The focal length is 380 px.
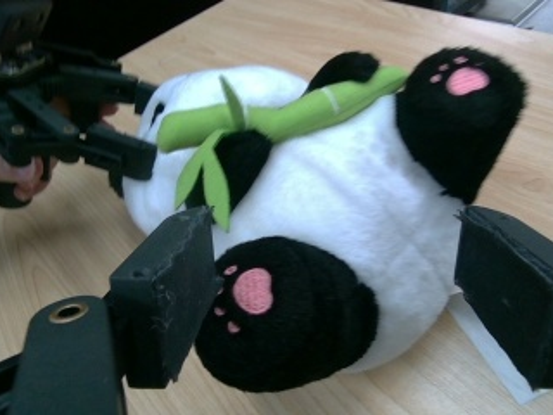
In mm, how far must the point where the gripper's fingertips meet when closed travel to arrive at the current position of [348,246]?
38

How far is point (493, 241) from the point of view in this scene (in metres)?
0.079

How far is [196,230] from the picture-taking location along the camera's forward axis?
0.283 ft

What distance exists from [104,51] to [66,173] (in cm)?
33.1

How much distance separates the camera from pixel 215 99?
20.4cm

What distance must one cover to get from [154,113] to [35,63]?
7.5cm

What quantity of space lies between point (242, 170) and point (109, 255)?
18.2 cm

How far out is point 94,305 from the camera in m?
0.067

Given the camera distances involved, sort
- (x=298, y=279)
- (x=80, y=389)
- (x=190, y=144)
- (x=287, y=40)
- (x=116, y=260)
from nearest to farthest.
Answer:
(x=80, y=389) → (x=298, y=279) → (x=190, y=144) → (x=116, y=260) → (x=287, y=40)

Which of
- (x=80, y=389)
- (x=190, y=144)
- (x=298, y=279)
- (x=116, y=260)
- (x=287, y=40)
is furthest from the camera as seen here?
(x=287, y=40)

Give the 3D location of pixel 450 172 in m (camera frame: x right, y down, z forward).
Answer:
(0.073, -0.015, 0.152)

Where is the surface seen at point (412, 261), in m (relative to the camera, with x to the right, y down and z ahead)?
(0.057, 0.023, 0.153)

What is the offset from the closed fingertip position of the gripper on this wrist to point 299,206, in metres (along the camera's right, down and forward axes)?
(-0.008, -0.007, 0.041)

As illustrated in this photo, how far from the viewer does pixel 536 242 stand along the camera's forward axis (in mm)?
73

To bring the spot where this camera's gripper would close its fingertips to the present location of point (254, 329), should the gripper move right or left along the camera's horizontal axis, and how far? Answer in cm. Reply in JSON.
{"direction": "left", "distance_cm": 2.4}

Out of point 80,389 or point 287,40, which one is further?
point 287,40

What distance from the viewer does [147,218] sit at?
0.717 ft

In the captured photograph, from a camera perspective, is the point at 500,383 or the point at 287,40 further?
the point at 287,40

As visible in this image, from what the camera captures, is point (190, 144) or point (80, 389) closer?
point (80, 389)

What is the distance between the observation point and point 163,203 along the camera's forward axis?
210mm

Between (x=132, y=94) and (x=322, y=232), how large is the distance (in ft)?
0.631

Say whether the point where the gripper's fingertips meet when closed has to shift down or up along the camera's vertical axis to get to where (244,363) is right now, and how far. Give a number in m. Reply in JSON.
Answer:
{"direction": "down", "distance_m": 0.045}

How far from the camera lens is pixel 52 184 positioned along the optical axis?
372 millimetres

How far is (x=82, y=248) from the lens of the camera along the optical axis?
1.006ft

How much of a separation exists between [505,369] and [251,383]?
135mm

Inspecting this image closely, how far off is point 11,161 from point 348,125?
170 mm

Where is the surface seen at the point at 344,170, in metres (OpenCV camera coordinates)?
(0.028, -0.015, 0.153)
